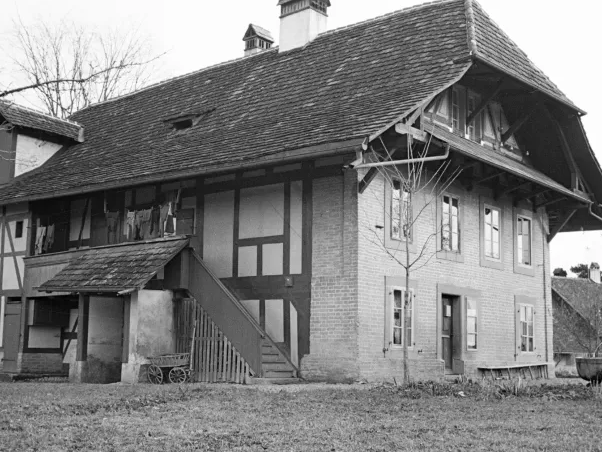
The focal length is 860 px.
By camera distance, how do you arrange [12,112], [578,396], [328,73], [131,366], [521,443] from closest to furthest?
[521,443] → [578,396] → [131,366] → [328,73] → [12,112]

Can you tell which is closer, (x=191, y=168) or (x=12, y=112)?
(x=191, y=168)

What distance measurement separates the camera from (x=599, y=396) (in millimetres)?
12597

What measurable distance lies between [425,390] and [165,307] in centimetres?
702

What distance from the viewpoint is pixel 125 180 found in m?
20.2

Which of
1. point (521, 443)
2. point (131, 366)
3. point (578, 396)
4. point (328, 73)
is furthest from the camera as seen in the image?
point (328, 73)

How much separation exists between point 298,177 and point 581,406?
8.46m

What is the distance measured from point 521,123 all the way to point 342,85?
5520mm

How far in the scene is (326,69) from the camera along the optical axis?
844 inches

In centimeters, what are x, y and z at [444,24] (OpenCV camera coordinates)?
(344, -483, 2064)

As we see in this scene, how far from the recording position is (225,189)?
19803 mm

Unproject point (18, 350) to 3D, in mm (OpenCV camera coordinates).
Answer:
(-7679, 3383, 23222)

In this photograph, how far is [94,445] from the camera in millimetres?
8532

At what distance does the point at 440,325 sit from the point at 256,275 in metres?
4.44

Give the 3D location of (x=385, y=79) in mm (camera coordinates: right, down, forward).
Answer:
(1869, -3241, 19032)

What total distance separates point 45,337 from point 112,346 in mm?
4737

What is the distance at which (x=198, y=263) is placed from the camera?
18.5m

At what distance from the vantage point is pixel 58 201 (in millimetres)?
23765

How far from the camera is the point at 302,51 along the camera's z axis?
2364cm

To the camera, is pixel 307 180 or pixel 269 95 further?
pixel 269 95

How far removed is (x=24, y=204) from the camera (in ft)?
79.8

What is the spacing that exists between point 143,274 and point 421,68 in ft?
24.4

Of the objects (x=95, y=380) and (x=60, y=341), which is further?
(x=60, y=341)
